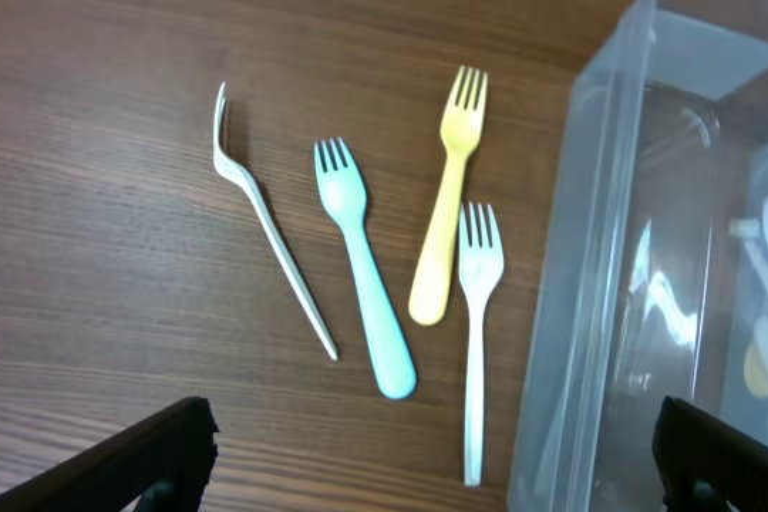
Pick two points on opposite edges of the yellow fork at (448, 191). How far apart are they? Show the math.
Real size ~ 16.5 cm
Edges: (422, 323), (473, 69)
Size in pixels = sqrt((473 - 422)**2 + (323 - 69)**2) = 259 px
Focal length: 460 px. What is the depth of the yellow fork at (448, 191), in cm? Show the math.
Depth = focal length * real size / size in pixels = 460 * 16.5 / 259 = 29.3 cm
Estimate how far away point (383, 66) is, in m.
0.290
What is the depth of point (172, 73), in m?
0.268
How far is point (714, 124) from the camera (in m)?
0.321
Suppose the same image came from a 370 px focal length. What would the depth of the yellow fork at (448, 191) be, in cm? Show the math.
Depth = focal length * real size / size in pixels = 370 * 16.5 / 259 = 23.6 cm
